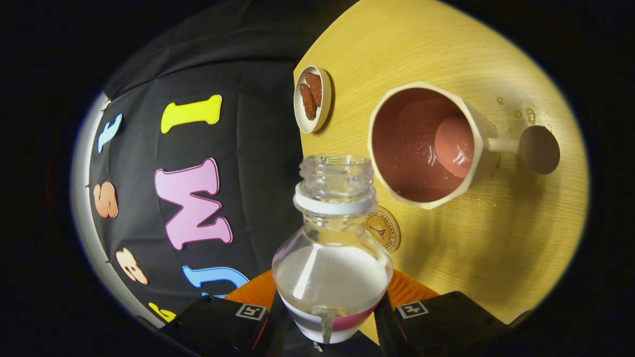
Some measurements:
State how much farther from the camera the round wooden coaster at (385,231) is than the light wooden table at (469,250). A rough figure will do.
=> 13 cm
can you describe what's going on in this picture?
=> a gripper with orange fingers is holding a clear, open bottle over a light wooden table. a mug with a pink inside, a small dish with reddish-brown pieces in it and a round coaster sit on the table. to the left, colorful letters are laid out on black fabric.
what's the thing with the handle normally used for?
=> holding drinks
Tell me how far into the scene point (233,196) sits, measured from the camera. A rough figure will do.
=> 62 cm
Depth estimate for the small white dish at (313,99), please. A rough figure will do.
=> 43 cm
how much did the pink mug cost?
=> i can't tell what the mug cost from a photo.
